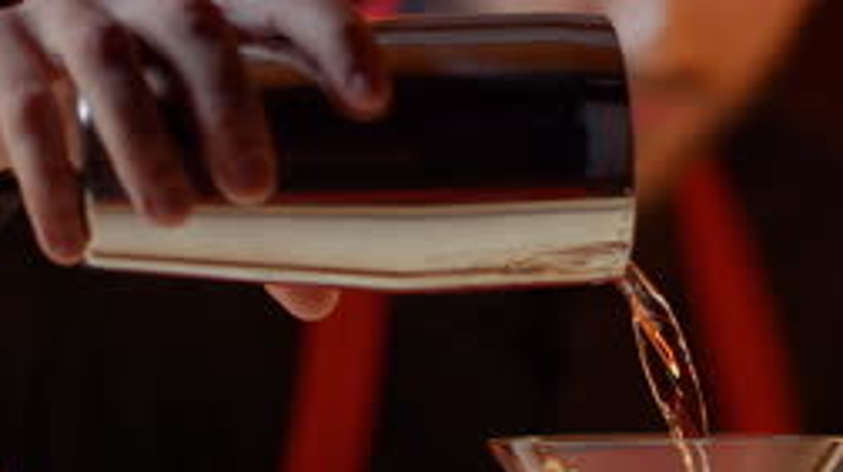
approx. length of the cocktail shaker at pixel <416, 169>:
15.5 cm.
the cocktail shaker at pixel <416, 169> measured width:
7.8 cm.
